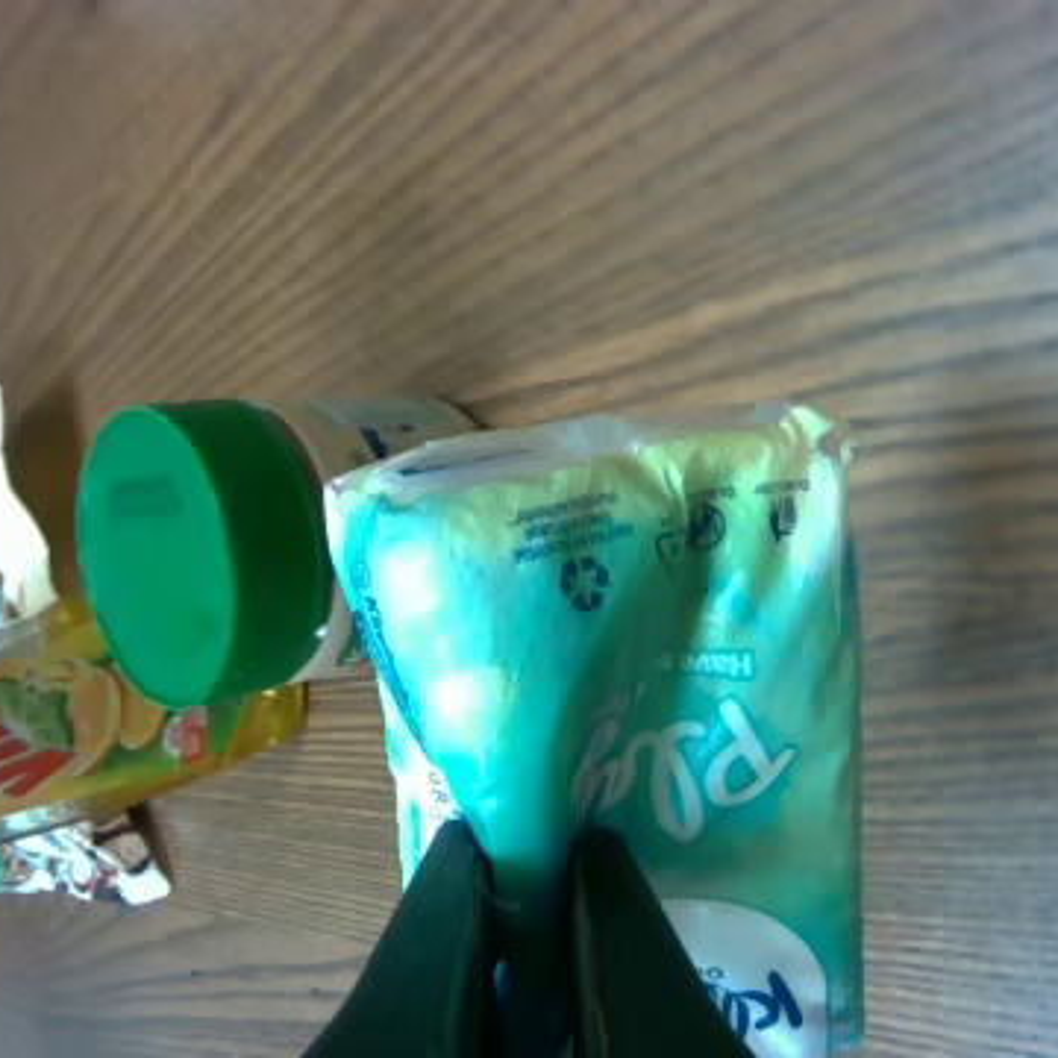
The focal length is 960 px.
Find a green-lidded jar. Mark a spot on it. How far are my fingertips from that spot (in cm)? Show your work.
Where the fingertips would meet: pixel (556, 874), depth ≈ 9.5 cm
Green-lidded jar: pixel (218, 603), depth ≈ 18.6 cm
Ahead = object depth - fingertip depth = 18.6 - 9.5 = 9.1 cm
Right of the fingertips ≈ -6.6 cm
Down from the fingertips ≈ -1.9 cm
Straight-line distance = sqrt(ahead^2 + right^2 + down^2) = sqrt(9.1^2 + (-6.6)^2 + (-1.9)^2) = 11.4 cm
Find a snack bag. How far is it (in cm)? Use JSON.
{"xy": [598, 562], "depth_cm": 8.8}
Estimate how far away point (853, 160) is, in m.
0.18
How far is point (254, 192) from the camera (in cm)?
30.3
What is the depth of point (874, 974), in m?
0.20
